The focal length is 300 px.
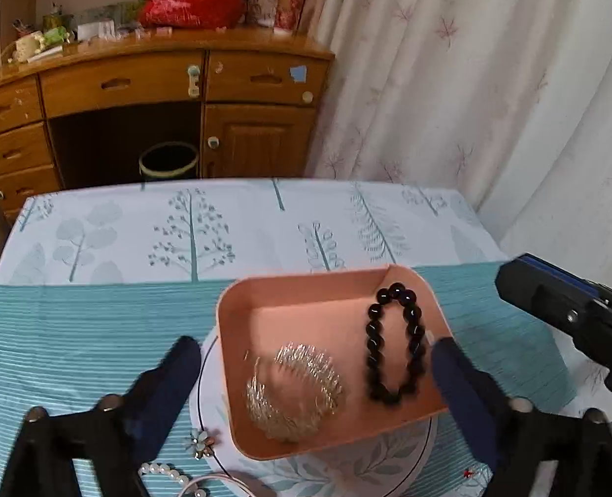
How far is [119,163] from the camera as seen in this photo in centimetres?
105.2

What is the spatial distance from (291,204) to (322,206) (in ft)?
0.121

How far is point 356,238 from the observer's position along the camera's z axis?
0.336m

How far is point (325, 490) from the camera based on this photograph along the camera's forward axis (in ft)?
0.537

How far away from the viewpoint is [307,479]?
0.552 ft

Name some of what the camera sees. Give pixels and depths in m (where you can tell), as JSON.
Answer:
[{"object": "pink tray", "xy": [310, 290], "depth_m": 0.248}, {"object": "black bead bracelet", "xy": [396, 342]}]

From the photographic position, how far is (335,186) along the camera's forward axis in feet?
1.283

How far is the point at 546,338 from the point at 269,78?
83.6cm

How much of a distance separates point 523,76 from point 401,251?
1.129 feet

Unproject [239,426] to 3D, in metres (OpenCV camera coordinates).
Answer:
(-0.042, 0.109, 0.161)

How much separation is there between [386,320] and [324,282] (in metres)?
0.074

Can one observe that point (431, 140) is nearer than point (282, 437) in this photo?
No

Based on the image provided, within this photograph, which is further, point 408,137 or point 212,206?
point 408,137

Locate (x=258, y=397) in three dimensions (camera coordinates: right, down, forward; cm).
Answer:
(-3.4, 10.5, 19.4)

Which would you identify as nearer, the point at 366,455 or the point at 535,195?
the point at 366,455

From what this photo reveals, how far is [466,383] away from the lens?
78mm

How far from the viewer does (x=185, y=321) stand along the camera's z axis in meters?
0.230

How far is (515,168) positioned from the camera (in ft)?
1.295
